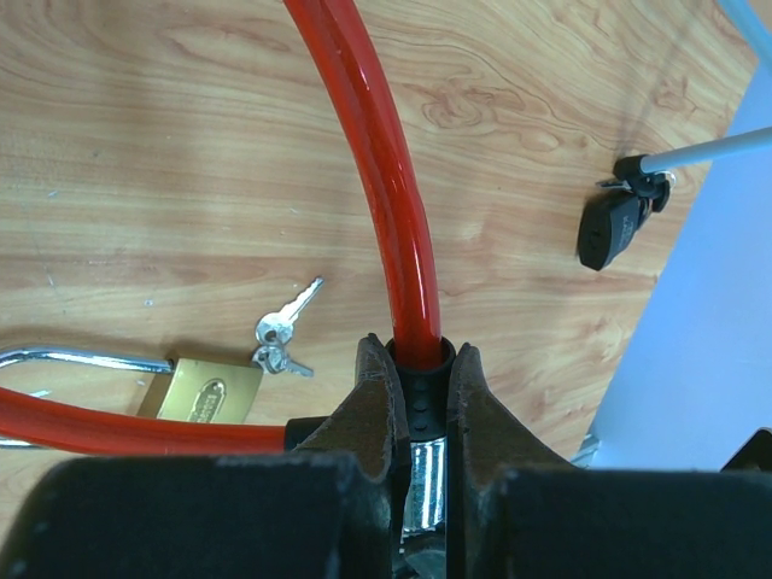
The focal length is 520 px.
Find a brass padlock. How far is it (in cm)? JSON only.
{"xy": [206, 395], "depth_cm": 24.2}
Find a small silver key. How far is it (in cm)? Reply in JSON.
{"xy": [274, 328], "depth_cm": 26.7}
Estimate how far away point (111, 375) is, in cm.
22.3
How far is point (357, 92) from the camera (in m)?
0.107
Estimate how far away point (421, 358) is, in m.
0.125
